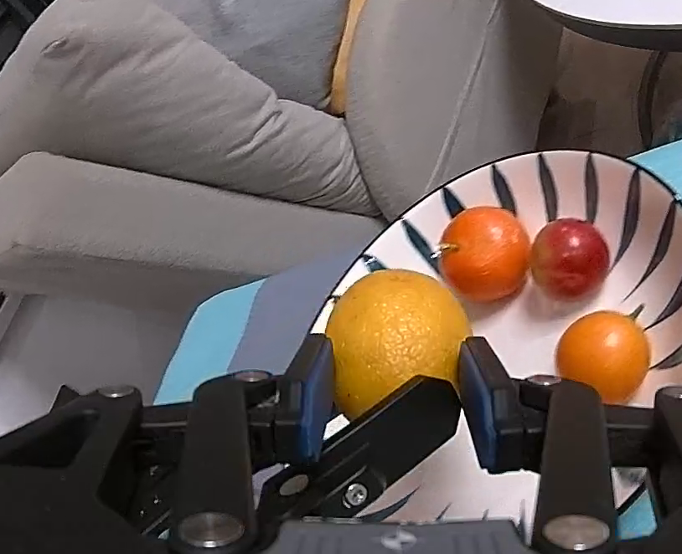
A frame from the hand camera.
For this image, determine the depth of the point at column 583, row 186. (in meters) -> 0.237 m
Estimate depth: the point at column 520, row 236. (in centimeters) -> 24.4 cm
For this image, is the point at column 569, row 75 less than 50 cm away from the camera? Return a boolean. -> false
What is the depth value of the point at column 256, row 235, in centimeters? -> 60.7 cm
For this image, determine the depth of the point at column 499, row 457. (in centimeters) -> 9.8 cm
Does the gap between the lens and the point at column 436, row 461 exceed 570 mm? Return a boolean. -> false
